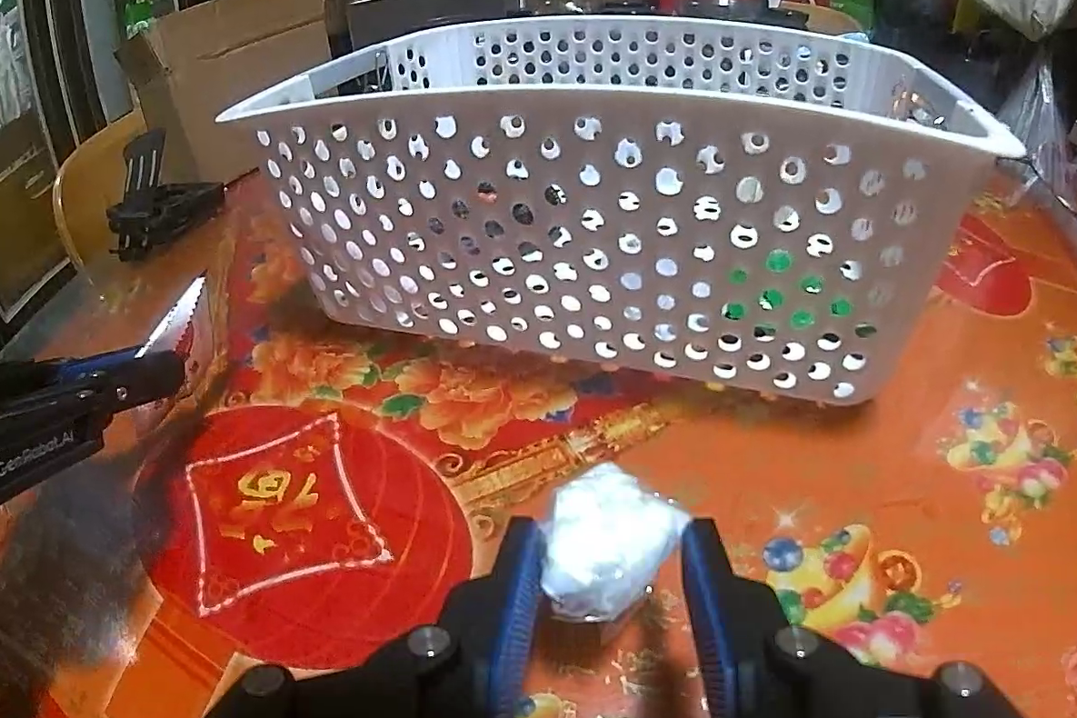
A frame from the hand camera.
Hey, which is nearer the camera, the white crumpled soft wad at [608, 547] or the basket at [617, 220]? In the comparison between the white crumpled soft wad at [608, 547] and the basket at [617, 220], the closer to the camera is the white crumpled soft wad.
Planning a pinch grasp on the white crumpled soft wad at [608, 547]: how wide is it? The white crumpled soft wad at [608, 547] has a width of 27 mm.
